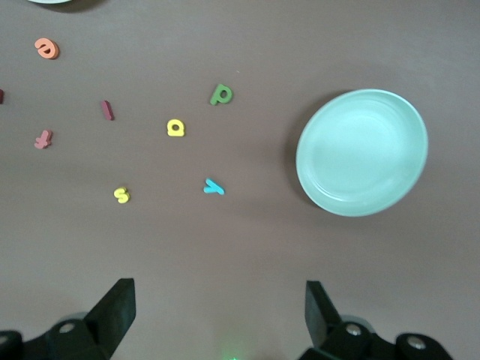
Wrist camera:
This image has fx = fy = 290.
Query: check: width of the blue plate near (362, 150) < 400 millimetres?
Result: Yes.
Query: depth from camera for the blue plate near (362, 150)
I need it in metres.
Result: 0.457
